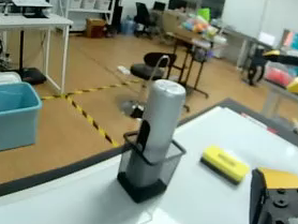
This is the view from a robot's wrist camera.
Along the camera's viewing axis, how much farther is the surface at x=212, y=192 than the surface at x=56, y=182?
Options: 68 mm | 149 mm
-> 68 mm
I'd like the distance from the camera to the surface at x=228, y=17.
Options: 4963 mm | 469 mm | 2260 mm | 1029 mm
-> 4963 mm
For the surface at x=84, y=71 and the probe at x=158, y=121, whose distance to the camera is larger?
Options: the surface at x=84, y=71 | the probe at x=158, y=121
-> the surface at x=84, y=71
